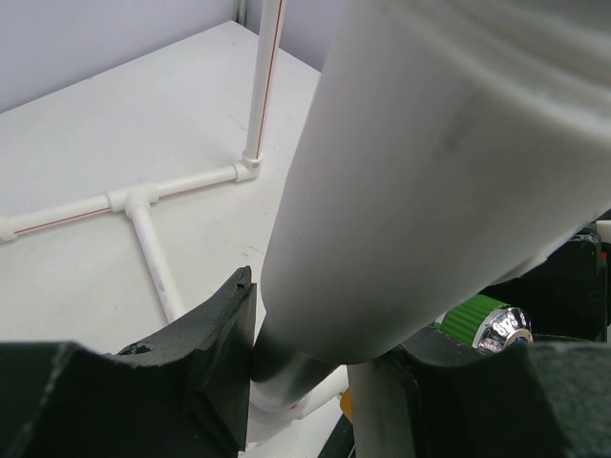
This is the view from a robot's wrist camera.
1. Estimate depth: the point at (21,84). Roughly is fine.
59 centimeters
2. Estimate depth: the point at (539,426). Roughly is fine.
3 centimeters
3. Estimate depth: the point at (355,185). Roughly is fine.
6 centimeters
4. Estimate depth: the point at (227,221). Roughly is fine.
58 centimeters
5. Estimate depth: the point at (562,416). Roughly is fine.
3 centimeters
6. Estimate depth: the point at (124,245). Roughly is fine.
52 centimeters
